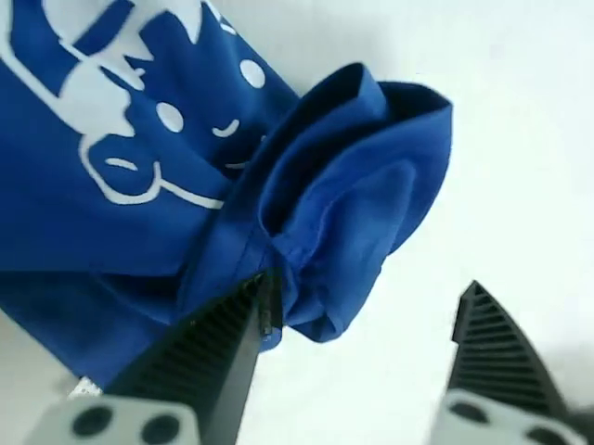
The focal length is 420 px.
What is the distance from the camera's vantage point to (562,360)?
0.205 m

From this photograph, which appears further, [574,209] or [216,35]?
[574,209]

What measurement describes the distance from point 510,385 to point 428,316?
11.2cm

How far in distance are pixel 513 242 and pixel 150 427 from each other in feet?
0.567

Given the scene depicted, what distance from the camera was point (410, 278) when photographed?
190 mm

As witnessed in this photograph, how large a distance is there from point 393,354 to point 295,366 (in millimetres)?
46

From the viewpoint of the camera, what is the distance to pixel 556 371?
8.11 inches

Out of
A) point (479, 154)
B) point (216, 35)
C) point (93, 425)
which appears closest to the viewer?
point (93, 425)

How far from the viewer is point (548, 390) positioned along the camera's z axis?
81mm

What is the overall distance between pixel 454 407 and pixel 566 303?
15.8cm

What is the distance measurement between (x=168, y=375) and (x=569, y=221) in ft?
0.609

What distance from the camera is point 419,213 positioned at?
0.164 metres

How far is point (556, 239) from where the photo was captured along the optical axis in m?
0.194

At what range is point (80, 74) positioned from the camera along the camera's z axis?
0.497ft

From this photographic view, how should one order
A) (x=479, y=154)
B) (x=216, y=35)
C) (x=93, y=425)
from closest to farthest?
(x=93, y=425)
(x=216, y=35)
(x=479, y=154)

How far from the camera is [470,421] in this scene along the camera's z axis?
72 mm

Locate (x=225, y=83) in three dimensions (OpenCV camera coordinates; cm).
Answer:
(-3.0, -5.2, 15.6)

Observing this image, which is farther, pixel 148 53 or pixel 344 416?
pixel 344 416

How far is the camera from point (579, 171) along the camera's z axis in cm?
18.9

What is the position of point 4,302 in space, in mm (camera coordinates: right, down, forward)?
(-119, 32, 165)

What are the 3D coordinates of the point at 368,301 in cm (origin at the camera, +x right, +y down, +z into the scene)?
(2.8, 3.6, 18.9)

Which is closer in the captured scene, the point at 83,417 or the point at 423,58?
the point at 83,417

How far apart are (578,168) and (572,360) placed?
94mm
